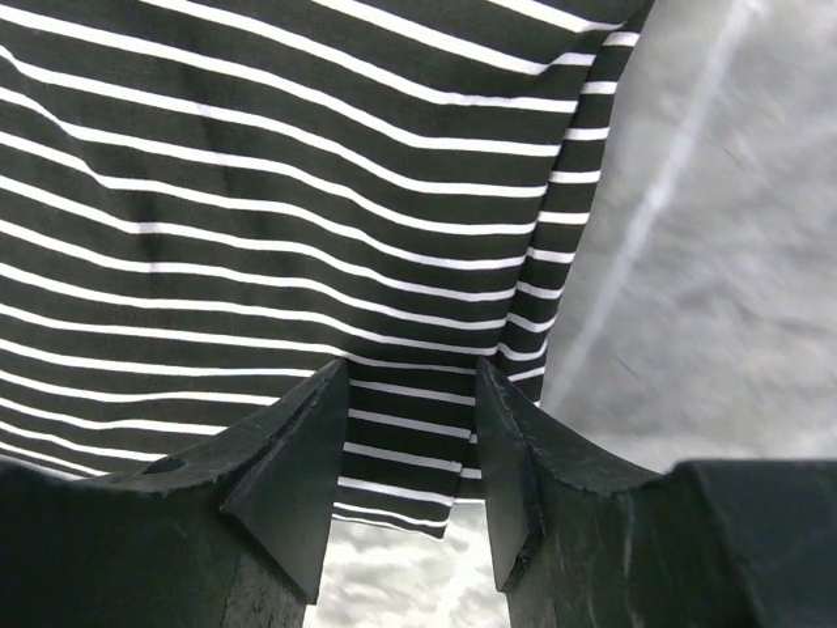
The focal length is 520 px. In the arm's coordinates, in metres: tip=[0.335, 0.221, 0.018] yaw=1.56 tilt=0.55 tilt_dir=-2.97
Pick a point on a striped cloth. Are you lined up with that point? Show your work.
Striped cloth: pixel (254, 190)
Spot straight below the gripper: (410, 375)
Gap right in the picture: about -0.041 m
Gap up in the picture: about 0.053 m
Picture right, in the arm's axes = (cos(yaw), sin(yaw)) = (cos(1.56), sin(1.56)) = (0.011, 1.000)
Picture up, in the arm's axes = (-sin(yaw), cos(yaw)) = (-1.000, 0.011)
Move = gap right * picture right + gap up * picture up = -0.041 * (0.011, 1.000) + 0.053 * (-1.000, 0.011) = (-0.053, -0.040) m
Goal = tip + move = (0.335, 0.221) + (-0.053, -0.040) = (0.282, 0.181) m
Length of the move = sqrt((-0.053)^2 + (-0.040)^2) = 0.066 m
Lined up (within 0.02 m)? 0.066 >= 0.02, so no
